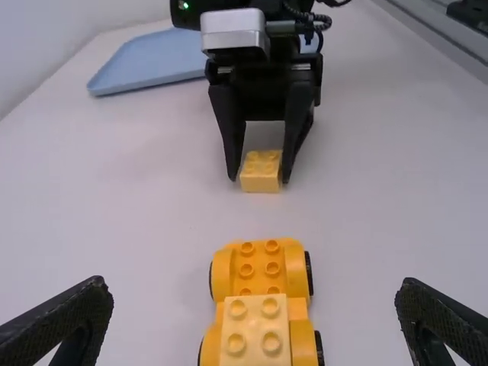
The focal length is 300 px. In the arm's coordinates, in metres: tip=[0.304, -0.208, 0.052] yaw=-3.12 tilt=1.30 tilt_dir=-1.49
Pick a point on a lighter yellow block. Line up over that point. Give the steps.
Lighter yellow block: at (255, 332)
Spot straight below the gripper: (279, 351)
Error right in the picture ≈ -0.010 m
Error up in the picture ≈ 0.009 m
Picture right, in the arm's axes = (cos(yaw), sin(yaw)) = (cos(-3.12), sin(-3.12)) = (-1.000, -0.022)
Picture up, in the arm's axes = (-sin(yaw), cos(yaw)) = (0.022, -1.000)
Move = error right × picture right + error up × picture up = -0.010 × (-1.000, -0.022) + 0.009 × (0.022, -1.000) = (0.010, -0.009) m
New position = tip + move = (0.304, -0.208) + (0.010, -0.009) = (0.314, -0.217) m
Distance to move = √(0.010² + (-0.009)²) = 0.013 m
Lined up before the move (within 0.02 m)? 0.013 < 0.02, so yes
